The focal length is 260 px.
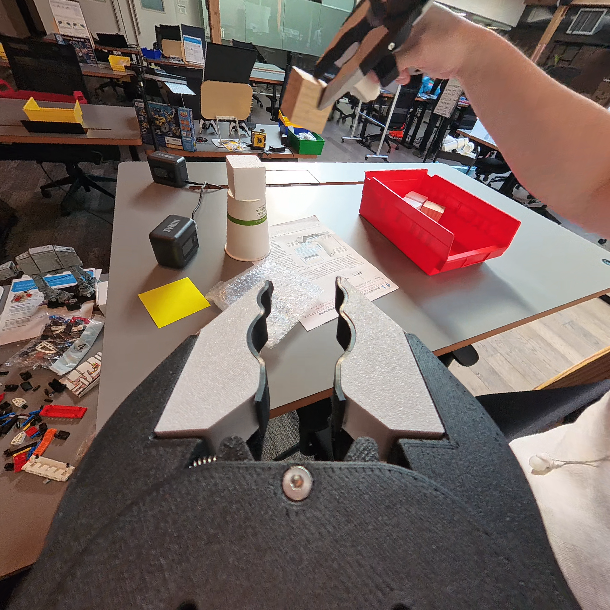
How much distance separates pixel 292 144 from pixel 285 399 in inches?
87.18

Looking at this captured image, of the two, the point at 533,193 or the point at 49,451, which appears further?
the point at 49,451

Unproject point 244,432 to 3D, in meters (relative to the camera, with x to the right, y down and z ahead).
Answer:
(-0.017, 0.036, 0.072)

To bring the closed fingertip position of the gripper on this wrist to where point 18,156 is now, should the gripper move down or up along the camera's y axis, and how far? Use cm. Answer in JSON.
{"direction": "up", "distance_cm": 80.2}

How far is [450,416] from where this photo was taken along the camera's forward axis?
0.066m

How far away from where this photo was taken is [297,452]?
118.5 cm

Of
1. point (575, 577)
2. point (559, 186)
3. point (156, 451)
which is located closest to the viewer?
point (156, 451)

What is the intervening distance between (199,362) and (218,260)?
1.370 feet

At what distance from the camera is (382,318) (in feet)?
0.334

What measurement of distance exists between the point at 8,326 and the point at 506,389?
2275 millimetres

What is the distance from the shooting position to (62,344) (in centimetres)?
65.9

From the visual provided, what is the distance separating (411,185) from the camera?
696mm

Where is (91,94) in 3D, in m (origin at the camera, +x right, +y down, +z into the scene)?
(-3.848, -3.785, 4.609)

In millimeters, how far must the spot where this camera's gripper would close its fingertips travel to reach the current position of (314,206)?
568

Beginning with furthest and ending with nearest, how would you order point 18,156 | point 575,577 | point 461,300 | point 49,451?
point 18,156 > point 49,451 > point 461,300 > point 575,577

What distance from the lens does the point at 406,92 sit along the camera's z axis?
4.176 m

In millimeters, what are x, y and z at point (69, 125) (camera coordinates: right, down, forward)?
(-1284, -980, 1393)

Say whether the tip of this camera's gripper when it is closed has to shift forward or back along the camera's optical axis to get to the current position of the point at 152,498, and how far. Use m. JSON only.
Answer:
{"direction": "back", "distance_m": 0.105}

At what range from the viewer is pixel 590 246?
29.27 inches

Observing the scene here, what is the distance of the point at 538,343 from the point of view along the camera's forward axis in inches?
73.89

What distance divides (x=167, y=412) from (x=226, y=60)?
6.710 feet

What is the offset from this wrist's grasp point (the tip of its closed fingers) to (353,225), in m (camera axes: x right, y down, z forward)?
(0.120, -0.180, 0.473)

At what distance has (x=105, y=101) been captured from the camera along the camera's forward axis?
4496 millimetres

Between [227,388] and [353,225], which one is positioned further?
[353,225]

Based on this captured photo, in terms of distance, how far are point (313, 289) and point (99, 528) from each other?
1.284ft

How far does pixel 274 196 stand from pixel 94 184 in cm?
246.1

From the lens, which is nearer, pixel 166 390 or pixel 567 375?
pixel 166 390
